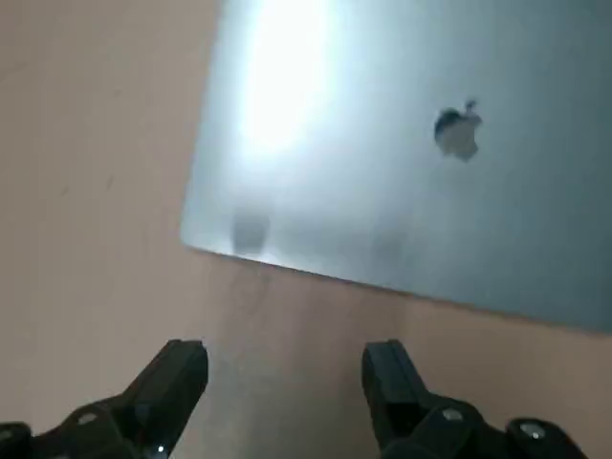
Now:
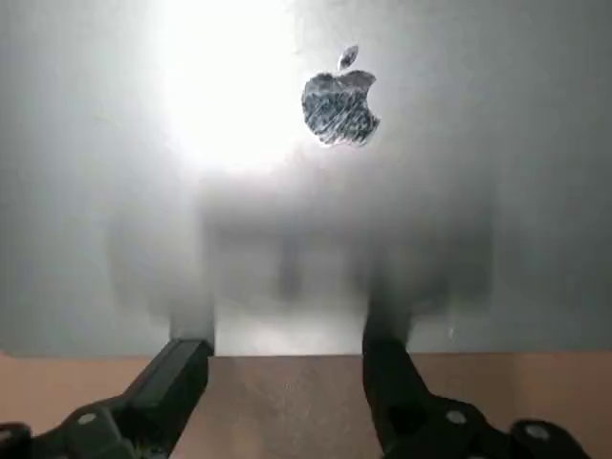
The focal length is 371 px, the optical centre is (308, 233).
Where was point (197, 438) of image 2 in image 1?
[294, 277]
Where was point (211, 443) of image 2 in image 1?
[303, 284]
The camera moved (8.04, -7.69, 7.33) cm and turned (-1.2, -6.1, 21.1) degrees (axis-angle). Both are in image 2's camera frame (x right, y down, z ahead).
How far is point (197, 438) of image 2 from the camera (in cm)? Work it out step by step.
Match in image 1: (294, 277)
Lens distortion: small
Without the rotation = (294, 277) rotated by (1.2, 6.1, -21.1) degrees = (348, 264)
Shift in y = 264 - 438 = -174 px
Pixels from centre = 264 - 233 = 31 px
Depth = (focal length × move down - pixels from centre × move ahead) / shift = (371 × (-7.69) - 31 × 7.33) / (-174) = (-2852.99 - 227.23) / (-174) = -3080.22 / (-174) = 17.7 cm
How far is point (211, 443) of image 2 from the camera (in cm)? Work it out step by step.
Match in image 1: (303, 284)
Lens distortion: small
Without the rotation = (303, 284) rotated by (1.2, 6.1, -21.1) degrees = (359, 268)
Shift in y = 268 - 443 = -175 px
Pixels from centre = 268 - 233 = 35 px
Depth = (focal length × move down - pixels from centre × move ahead) / shift = (371 × (-7.69) - 35 × 7.33) / (-175) = (-2852.99 - 256.55) / (-175) = -3109.54 / (-175) = 17.8 cm
